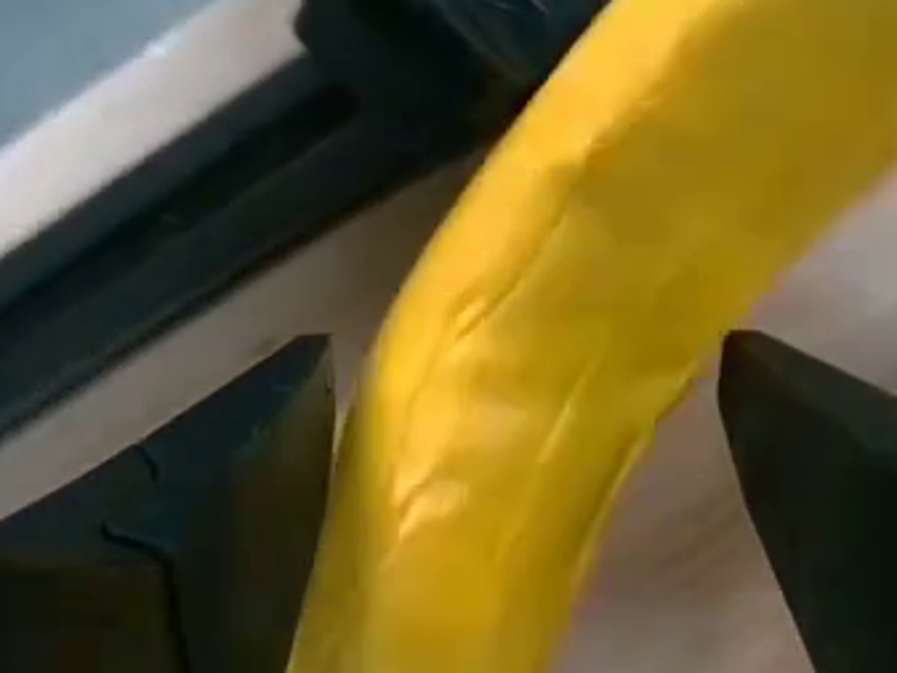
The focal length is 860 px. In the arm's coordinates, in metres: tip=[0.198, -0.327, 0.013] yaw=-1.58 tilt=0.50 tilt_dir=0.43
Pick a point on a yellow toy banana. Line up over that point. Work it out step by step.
Yellow toy banana: at (658, 296)
Spot straight below the gripper: (542, 363)
Offset right in the image ~ 0.015 m
Offset up in the image ~ 0.008 m
Image right, in the arm's axes = (cos(yaw), sin(yaw)) = (cos(-1.58), sin(-1.58)) = (-0.009, -1.000)
Image up, in the arm's axes = (-sin(yaw), cos(yaw)) = (1.000, -0.009)
Move = offset right * image right + offset up * image up = 0.015 * (-0.009, -1.000) + 0.008 * (1.000, -0.009) = (0.008, -0.015) m
Target = tip + move = (0.198, -0.327) + (0.008, -0.015) = (0.206, -0.342) m
Distance to move = sqrt(0.008**2 + (-0.015)**2) = 0.017 m
Lined up already (within 0.02 m)? 0.017 < 0.02, so yes
